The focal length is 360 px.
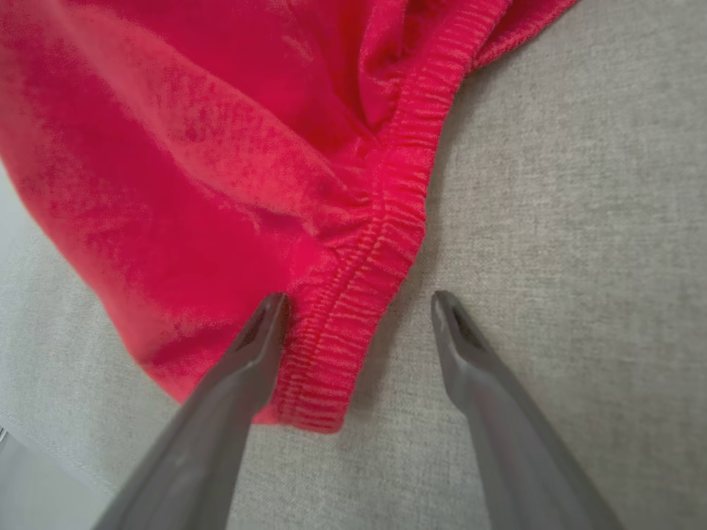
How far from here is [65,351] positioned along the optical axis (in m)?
0.21

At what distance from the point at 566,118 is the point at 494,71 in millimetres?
33

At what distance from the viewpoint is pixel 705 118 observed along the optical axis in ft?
0.27

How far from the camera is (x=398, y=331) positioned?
4.14 inches

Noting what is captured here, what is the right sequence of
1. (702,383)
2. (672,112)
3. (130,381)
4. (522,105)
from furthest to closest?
(130,381) > (522,105) > (672,112) > (702,383)

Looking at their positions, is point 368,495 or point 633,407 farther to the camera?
point 368,495

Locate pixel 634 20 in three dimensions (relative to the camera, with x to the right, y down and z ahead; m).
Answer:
(0.085, -0.074, 0.101)

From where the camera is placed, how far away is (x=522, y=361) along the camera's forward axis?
0.276 ft

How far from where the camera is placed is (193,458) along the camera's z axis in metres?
0.06

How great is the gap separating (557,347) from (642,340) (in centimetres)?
1.7

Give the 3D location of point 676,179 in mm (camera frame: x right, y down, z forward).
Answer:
(76, -20, 80)

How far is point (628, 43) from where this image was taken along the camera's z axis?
0.10 metres

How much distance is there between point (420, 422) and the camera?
94 millimetres

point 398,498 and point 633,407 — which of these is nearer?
point 633,407

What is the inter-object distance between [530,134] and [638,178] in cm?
3.2

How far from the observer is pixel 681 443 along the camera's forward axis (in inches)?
2.51

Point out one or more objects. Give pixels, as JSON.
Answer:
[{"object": "ribbed elastic hem", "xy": [379, 244]}]

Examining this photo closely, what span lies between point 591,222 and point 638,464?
5.4cm
